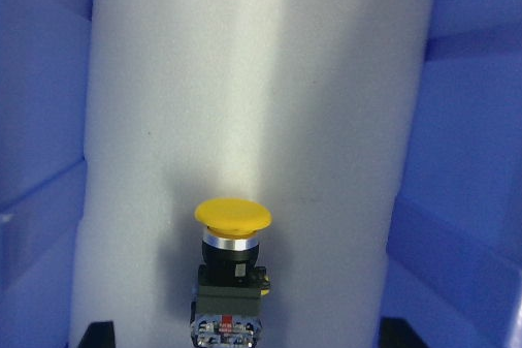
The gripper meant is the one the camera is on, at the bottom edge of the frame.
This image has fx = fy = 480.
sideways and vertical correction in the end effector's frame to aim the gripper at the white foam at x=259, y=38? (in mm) 14 mm right, then 112 mm up
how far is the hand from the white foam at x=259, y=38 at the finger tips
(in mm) 154 mm
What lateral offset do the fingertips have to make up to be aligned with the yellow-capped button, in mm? 1 mm left
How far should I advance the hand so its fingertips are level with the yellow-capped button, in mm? 84 mm
